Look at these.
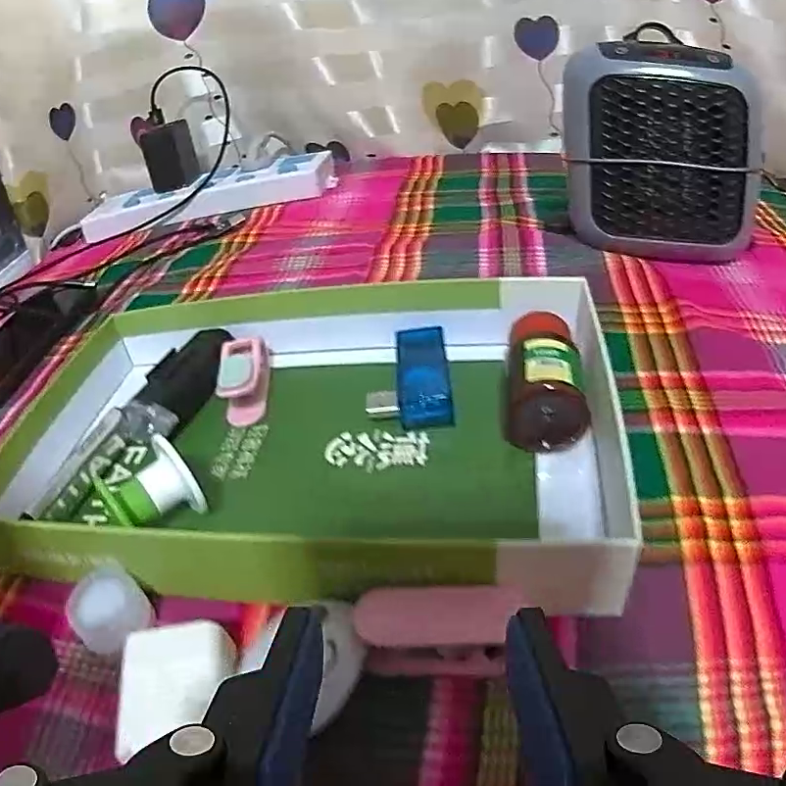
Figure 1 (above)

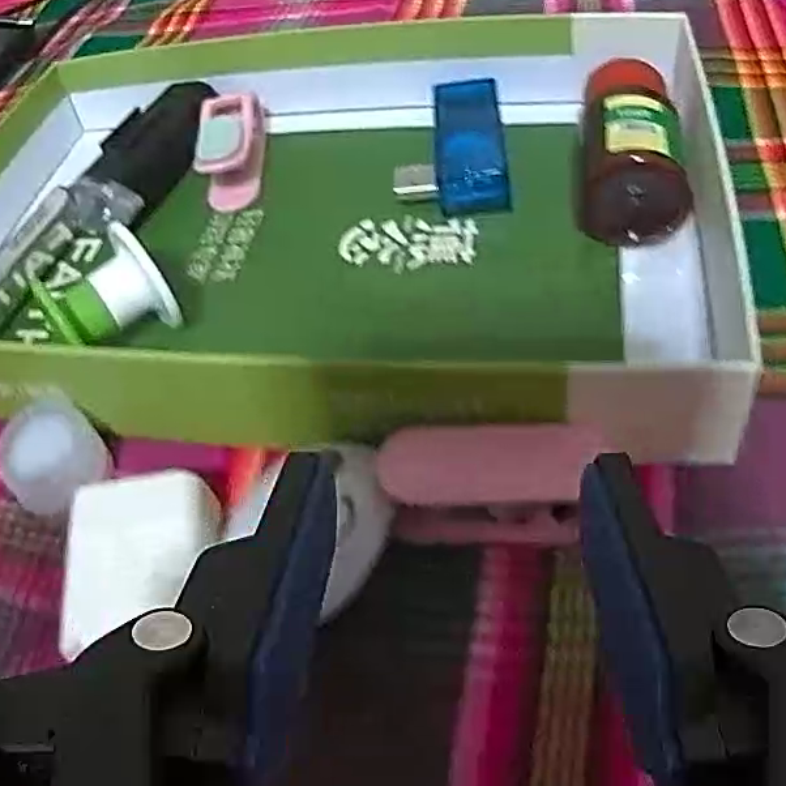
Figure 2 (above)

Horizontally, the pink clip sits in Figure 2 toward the left.
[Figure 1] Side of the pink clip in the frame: left.
